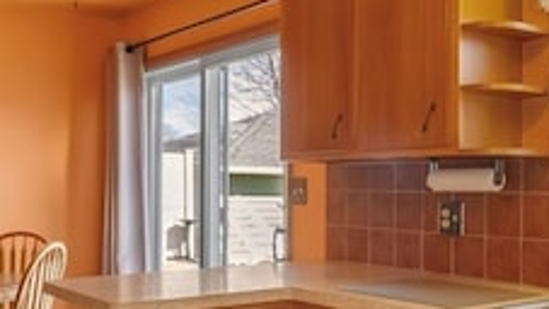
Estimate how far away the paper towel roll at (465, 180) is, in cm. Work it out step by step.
Endpoints: (425, 179), (505, 182)
Physical size ≈ 25.4 cm
Size in the image = √((505 − 425)² + (182 − 179)²) = 80 px
Focal length ≈ 760 px
Depth = focal length × physical size / size in the image = 760 × 25.4 / 80 = 241.3 cm
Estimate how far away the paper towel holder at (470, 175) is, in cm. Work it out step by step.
Endpoints: (425, 177), (506, 176)
Physical size ≈ 25.2 cm
Size in the image = √((506 − 425)² + (177 − 176)²) = 81 px
Depth = focal length × physical size / size in the image = 760 × 25.2 / 81 = 236.4 cm
